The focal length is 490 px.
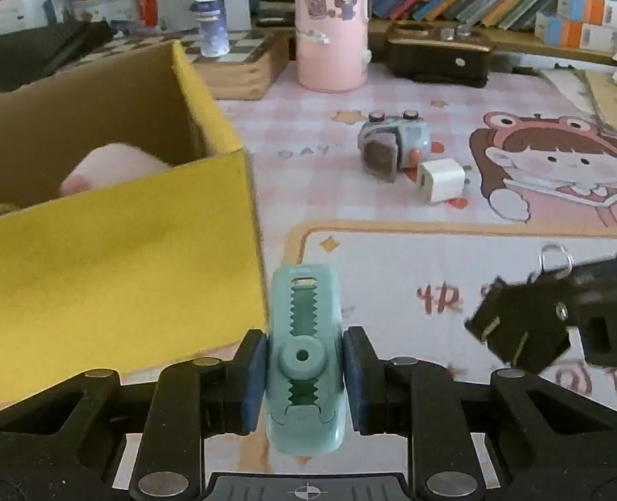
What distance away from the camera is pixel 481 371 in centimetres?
24.7

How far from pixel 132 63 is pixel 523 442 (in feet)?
1.195

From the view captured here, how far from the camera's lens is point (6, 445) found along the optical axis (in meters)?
0.063

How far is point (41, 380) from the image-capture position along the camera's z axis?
231mm

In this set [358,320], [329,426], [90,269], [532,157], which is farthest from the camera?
[532,157]

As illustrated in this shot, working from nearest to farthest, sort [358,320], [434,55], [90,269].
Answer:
1. [90,269]
2. [358,320]
3. [434,55]

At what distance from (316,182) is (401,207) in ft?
0.243

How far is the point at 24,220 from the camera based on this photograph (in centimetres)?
17.5

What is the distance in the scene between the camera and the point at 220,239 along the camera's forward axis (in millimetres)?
222

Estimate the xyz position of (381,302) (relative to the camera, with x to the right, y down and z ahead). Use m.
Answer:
(0.043, 0.031, 0.291)

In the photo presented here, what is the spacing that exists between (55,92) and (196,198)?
0.217 m

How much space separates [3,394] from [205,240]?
0.489 feet

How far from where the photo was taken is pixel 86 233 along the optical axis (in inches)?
7.51

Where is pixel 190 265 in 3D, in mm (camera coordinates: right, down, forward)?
(-54, 7, 223)

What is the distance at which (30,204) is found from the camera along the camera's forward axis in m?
0.373

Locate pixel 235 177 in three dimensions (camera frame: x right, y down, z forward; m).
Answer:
(-0.031, -0.031, 0.205)

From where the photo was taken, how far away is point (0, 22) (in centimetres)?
73.2

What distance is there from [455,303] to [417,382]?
207 millimetres

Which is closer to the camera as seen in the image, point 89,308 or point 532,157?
point 89,308

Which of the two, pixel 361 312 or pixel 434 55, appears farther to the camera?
pixel 434 55

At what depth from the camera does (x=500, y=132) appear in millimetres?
456

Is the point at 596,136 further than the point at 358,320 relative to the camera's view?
Yes

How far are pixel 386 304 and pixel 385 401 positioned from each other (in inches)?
7.75
